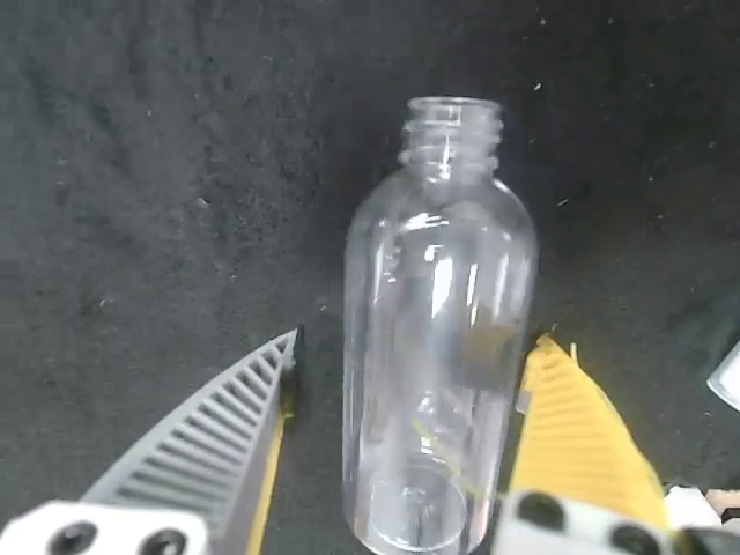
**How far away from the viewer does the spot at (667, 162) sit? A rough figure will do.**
14 centimeters

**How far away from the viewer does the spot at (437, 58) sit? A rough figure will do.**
13 centimeters

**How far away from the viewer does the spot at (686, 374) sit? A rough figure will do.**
17 centimeters

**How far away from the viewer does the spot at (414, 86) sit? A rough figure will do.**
14 centimeters

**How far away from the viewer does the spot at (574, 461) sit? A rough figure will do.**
9 centimeters

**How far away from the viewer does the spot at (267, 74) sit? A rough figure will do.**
14 centimeters

